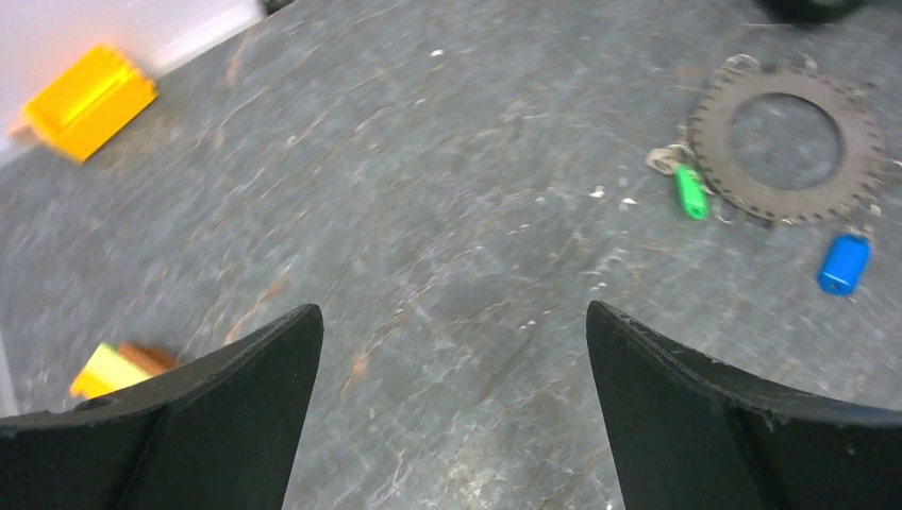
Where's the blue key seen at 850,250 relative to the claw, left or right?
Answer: right
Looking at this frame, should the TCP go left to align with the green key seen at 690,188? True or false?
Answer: false
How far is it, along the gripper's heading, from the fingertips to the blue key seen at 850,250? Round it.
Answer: roughly 13 centimeters
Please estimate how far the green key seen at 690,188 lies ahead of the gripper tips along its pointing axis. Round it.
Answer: roughly 18 centimeters
